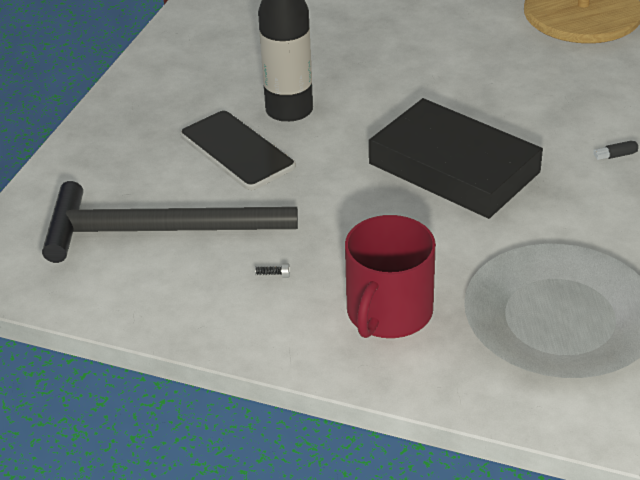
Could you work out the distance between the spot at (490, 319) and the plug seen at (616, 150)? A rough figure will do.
0.3m.
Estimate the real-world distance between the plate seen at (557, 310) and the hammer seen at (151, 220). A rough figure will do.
0.4m.
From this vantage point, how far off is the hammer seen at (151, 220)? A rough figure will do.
1.4m.
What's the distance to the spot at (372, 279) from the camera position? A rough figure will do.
1.2m.
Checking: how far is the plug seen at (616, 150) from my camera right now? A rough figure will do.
1.4m.
